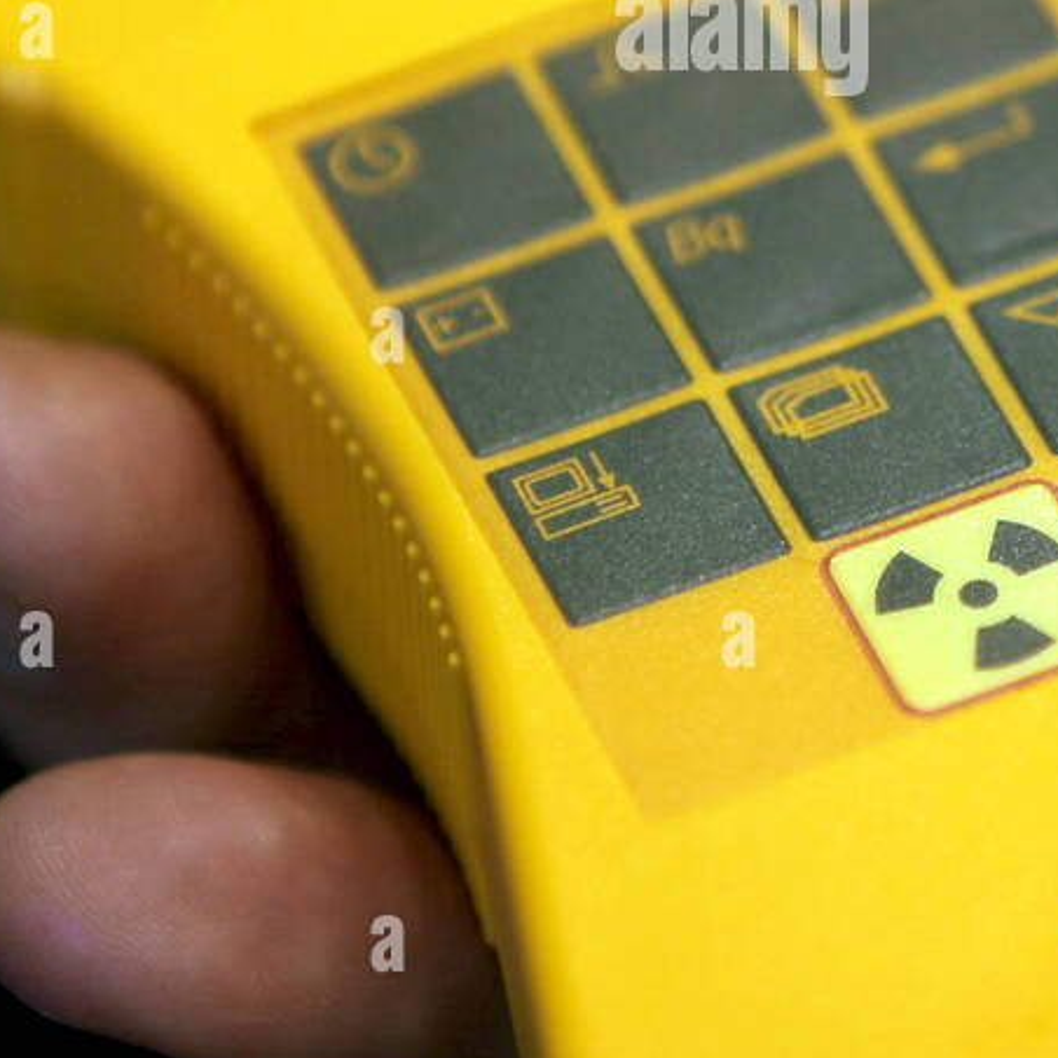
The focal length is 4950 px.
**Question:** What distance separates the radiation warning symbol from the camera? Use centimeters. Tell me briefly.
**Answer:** About 24.9 cm from the camera.

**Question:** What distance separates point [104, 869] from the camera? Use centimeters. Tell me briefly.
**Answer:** About 25.8 cm from the camera.

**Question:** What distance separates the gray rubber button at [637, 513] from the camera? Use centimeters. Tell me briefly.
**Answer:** About 25.5 cm from the camera.

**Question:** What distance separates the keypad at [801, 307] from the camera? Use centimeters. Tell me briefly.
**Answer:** About 26.3 cm from the camera.

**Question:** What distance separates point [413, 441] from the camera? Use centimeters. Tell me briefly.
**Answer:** About 25.7 cm from the camera.

